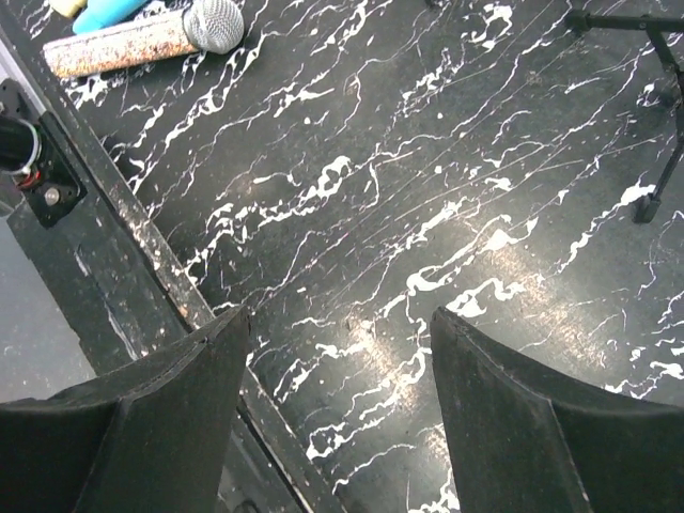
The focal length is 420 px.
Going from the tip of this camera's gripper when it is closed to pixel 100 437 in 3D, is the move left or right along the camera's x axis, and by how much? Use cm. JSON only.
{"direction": "left", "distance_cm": 3.3}

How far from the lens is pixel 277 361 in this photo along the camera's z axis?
1.313ft

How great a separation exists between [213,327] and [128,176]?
416 mm

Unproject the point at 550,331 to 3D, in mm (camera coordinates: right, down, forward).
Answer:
(169, 57, 337)

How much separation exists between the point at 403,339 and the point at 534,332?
108mm

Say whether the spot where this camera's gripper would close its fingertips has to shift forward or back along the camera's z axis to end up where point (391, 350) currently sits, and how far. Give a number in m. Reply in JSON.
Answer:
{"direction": "forward", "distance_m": 0.222}

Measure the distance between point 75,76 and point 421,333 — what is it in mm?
498

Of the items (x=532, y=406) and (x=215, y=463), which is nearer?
(x=532, y=406)

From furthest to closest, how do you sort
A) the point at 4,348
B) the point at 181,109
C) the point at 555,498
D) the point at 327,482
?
the point at 4,348, the point at 181,109, the point at 327,482, the point at 555,498

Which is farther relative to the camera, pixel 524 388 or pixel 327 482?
pixel 327 482

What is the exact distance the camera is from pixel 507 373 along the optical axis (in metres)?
0.086

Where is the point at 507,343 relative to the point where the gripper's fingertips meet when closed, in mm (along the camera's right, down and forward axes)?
(138, 49, 196)

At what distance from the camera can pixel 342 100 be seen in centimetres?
40.0

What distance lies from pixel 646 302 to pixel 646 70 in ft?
0.608

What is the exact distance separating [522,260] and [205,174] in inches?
12.51

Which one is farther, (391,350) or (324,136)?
(324,136)

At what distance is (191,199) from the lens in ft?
1.440

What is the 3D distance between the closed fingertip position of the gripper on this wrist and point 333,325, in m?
0.241

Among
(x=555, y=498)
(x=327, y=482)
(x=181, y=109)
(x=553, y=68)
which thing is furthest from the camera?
(x=181, y=109)

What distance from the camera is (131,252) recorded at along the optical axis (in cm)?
46.2

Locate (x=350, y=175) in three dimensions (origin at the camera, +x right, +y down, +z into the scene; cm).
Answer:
(0.7, -7.9, 39.2)

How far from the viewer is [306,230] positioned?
15.79 inches

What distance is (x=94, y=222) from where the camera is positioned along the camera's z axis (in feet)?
1.567

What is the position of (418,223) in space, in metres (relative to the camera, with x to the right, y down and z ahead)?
(0.067, -0.033, 0.372)

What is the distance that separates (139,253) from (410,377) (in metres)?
0.318

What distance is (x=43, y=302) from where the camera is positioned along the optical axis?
485mm

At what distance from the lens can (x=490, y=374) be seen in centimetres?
8.9
